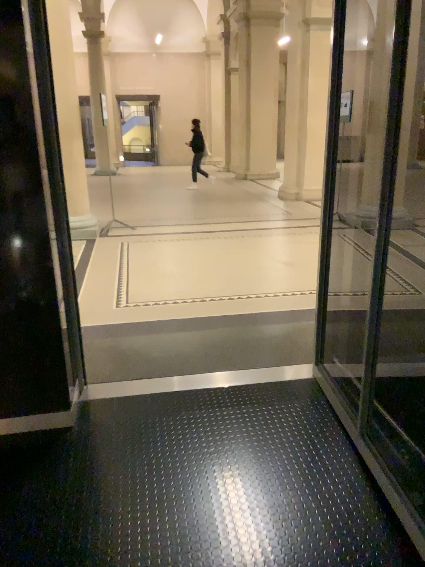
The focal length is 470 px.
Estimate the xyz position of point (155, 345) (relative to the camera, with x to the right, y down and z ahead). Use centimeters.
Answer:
(-38, 46, 318)

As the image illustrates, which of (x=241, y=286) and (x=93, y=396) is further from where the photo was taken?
(x=241, y=286)

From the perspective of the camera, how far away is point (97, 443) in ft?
7.20

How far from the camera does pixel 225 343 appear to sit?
10.5 ft

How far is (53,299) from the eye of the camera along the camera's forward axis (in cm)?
208

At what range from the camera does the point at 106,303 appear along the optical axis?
12.8ft

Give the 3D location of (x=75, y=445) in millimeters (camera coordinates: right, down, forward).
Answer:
(-630, 775, 2186)

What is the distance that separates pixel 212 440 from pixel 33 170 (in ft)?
4.75

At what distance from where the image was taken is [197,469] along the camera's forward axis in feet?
6.66

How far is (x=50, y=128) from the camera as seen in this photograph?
7.43 feet

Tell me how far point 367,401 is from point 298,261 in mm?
2828

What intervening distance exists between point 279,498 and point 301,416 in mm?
552

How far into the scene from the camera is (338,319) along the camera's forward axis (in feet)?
11.3

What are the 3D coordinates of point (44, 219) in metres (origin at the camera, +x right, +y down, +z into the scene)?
(-0.72, -0.25, 2.03)

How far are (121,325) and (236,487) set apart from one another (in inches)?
71.0

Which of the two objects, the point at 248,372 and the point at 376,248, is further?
the point at 248,372

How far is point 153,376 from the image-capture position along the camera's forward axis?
2.76 m

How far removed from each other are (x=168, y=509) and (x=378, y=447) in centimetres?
92

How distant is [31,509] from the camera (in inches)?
72.2

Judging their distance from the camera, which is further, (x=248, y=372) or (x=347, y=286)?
(x=347, y=286)

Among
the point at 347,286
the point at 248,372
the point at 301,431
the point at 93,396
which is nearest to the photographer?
the point at 301,431

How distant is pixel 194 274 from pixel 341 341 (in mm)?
1895

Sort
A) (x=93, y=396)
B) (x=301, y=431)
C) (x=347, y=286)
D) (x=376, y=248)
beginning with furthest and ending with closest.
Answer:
(x=347, y=286)
(x=93, y=396)
(x=301, y=431)
(x=376, y=248)
